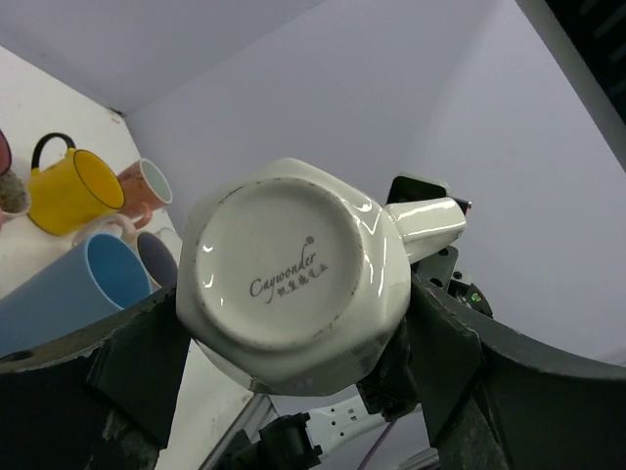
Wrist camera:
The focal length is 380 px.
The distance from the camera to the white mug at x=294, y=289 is 4.2 inches.
